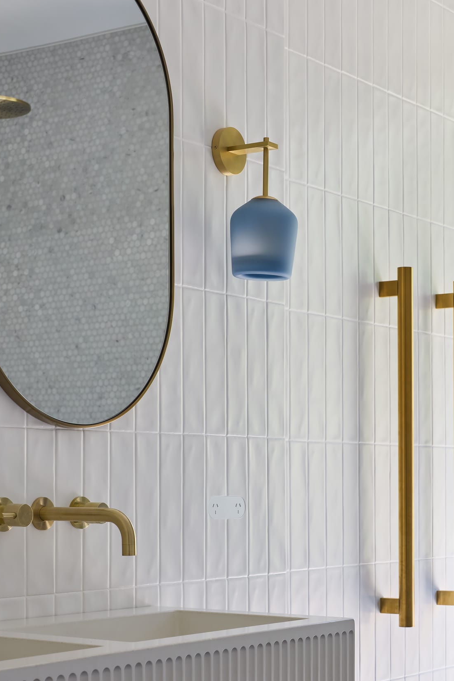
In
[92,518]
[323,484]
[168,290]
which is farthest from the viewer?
[323,484]

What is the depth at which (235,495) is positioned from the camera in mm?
2125

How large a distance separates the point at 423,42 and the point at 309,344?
990 millimetres

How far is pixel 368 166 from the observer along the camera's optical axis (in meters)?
2.70

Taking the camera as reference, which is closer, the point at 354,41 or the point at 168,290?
the point at 168,290

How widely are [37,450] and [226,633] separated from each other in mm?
450

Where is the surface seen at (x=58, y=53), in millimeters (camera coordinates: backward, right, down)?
(-1848, -268, -456)

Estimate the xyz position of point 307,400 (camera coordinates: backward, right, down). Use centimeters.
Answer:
(-241, 17, 13)

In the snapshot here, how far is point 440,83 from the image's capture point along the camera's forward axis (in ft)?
9.90

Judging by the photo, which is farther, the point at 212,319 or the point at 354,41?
the point at 354,41

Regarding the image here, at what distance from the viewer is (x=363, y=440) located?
260cm

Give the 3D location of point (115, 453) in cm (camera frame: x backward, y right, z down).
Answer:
(-188, -19, 19)

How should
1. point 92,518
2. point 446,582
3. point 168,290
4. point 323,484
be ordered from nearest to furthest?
point 92,518 < point 168,290 < point 323,484 < point 446,582

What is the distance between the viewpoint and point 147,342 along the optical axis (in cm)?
196

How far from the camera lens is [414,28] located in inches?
115

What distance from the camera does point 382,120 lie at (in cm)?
276

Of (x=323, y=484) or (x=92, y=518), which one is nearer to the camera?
(x=92, y=518)

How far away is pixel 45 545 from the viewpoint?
1.74 m

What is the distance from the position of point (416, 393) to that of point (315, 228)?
22.0 inches

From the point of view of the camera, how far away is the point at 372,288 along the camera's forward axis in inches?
106

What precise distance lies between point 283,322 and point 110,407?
1.84 feet

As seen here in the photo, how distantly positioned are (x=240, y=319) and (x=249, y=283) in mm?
80

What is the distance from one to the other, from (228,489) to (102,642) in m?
0.74
